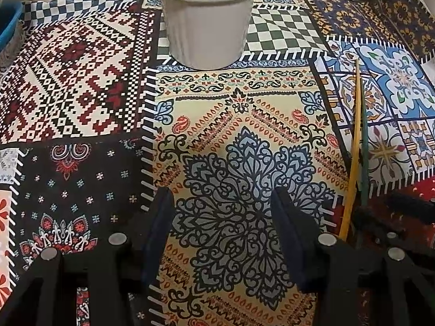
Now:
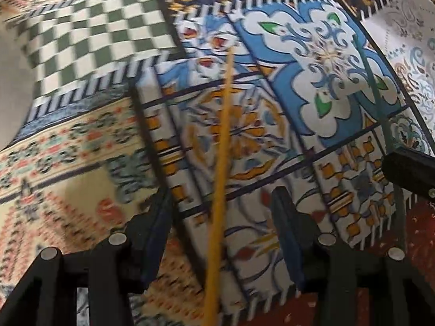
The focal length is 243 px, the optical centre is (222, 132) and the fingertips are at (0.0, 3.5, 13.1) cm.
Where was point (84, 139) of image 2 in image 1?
[283, 78]
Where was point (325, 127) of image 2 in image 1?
[402, 108]
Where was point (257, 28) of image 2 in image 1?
[367, 54]
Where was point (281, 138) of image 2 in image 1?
[382, 106]
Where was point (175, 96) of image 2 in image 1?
[334, 73]
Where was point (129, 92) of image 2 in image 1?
[309, 64]
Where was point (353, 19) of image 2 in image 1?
[416, 62]
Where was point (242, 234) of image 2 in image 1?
[366, 145]
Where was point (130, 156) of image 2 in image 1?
[312, 93]
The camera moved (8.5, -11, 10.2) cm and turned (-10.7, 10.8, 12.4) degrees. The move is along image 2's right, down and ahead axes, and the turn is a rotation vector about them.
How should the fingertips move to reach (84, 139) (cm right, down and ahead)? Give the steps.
Match in image 1: (283, 78)
Lens distortion: too large to triangulate
Depth by eye: about 13.0 cm
Right of the camera: about -8.4 cm
Down from the camera: about 0.4 cm
Offset = (right, down, depth) - fingertips = (-8.4, 0.4, 13.0) - (0.0, 3.5, 13.1) = (-8.4, -3.1, -0.1) cm
Between the fingers? no
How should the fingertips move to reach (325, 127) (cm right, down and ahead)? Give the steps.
Match in image 1: (402, 108)
Lens distortion: too large to triangulate
Depth by eye: about 15.2 cm
Right of the camera: about 6.9 cm
Down from the camera: about -0.3 cm
Offset = (right, down, depth) - fingertips = (6.9, -0.3, 15.2) - (0.0, 3.5, 13.1) = (6.9, -3.8, 2.1) cm
Between the fingers? no
